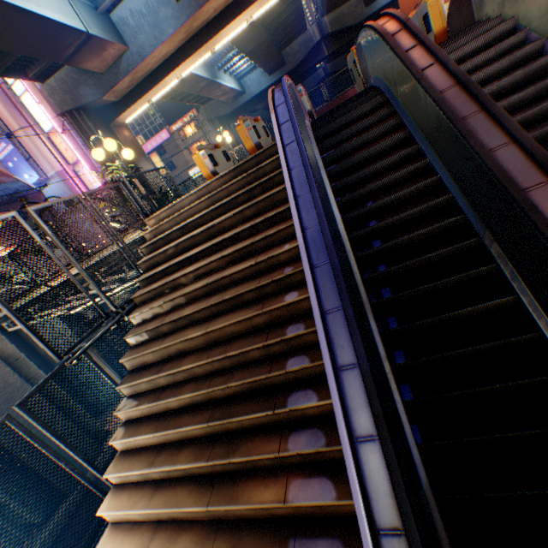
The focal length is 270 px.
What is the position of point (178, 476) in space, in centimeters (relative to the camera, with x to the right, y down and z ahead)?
(-131, 277, 375)

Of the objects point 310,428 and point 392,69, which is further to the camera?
point 392,69

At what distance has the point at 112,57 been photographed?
45.2ft

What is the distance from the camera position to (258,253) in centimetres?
464

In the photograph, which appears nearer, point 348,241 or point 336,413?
point 336,413

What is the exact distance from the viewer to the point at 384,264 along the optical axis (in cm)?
392

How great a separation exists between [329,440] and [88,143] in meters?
20.6

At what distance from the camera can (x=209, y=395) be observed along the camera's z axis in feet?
13.0

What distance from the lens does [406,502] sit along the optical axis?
1871 millimetres

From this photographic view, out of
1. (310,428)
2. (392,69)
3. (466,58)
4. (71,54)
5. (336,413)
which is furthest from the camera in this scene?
(71,54)

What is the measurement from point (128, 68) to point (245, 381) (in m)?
17.5

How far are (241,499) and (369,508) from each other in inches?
66.7

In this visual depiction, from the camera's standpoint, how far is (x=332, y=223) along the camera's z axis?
3.62 metres

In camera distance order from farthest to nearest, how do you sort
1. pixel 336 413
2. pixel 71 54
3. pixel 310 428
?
pixel 71 54, pixel 310 428, pixel 336 413

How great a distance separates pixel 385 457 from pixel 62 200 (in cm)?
661

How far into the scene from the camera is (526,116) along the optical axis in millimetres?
3750

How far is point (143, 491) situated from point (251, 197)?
498 centimetres

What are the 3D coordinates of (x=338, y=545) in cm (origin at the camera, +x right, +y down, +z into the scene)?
(60, 252, 254)

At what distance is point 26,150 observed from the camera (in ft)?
88.0

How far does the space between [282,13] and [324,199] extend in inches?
1115

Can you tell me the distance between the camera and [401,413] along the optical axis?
9.23 feet

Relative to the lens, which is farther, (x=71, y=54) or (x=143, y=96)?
(x=143, y=96)

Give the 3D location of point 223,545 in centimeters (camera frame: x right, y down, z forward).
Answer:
(-56, 300, 302)
